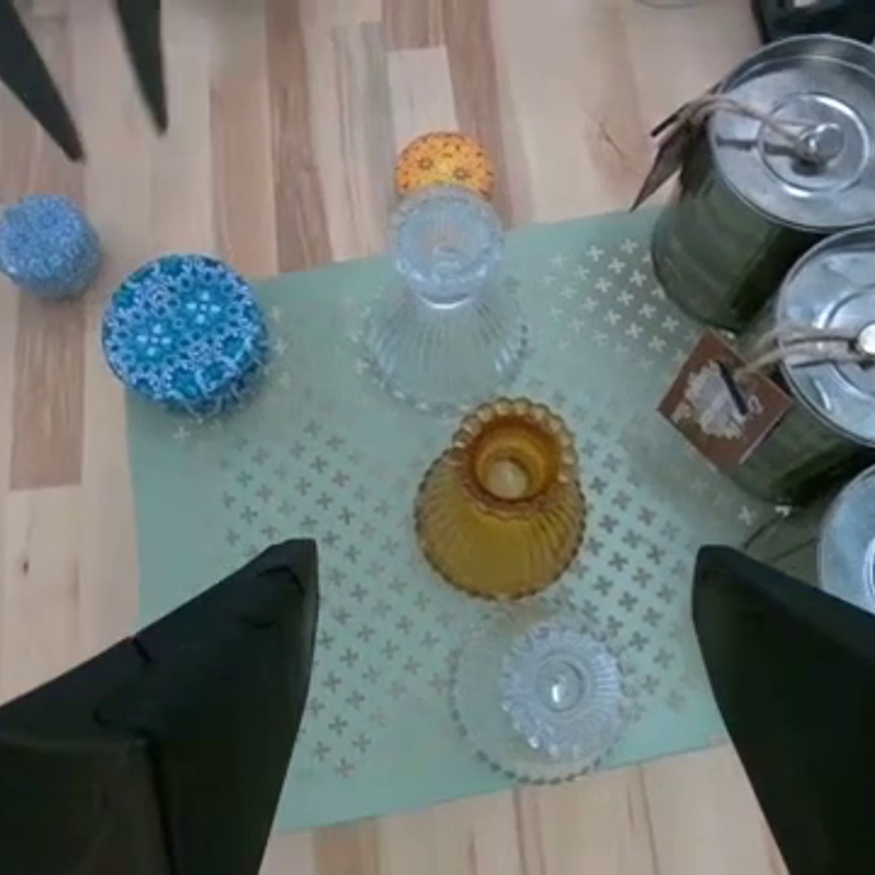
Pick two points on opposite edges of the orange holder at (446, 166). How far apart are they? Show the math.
True span: about 6.1 cm
Edge pixels: (397, 164), (492, 164)
Span in pixels = 492 - 397 = 95 px
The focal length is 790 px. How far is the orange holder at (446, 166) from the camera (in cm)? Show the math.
Depth = focal length * true span / span in pixels = 790 * 6.1 / 95 = 50.7 cm
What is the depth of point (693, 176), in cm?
29.2
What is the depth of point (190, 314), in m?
0.32
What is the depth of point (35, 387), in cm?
51.1
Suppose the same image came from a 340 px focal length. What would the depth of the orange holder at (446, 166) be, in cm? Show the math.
Depth = focal length * true span / span in pixels = 340 * 6.1 / 95 = 21.8 cm
